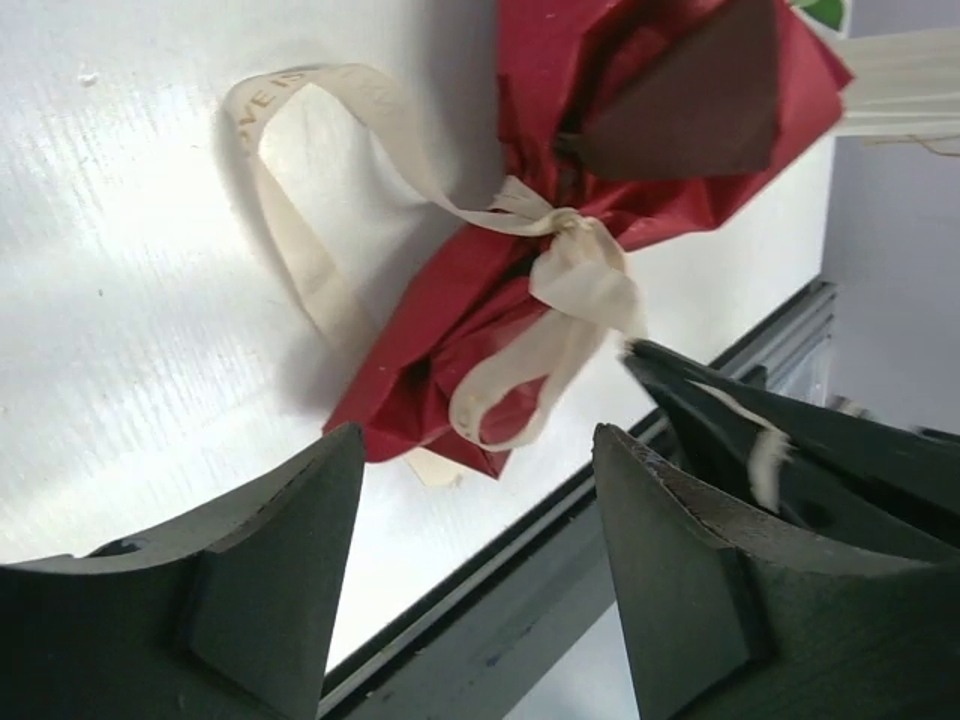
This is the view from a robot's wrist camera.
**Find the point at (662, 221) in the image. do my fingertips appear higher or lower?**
lower

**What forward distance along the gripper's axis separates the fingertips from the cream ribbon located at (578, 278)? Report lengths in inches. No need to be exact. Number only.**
4

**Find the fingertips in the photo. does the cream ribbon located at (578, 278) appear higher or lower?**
higher

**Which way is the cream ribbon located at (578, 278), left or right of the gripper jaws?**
right

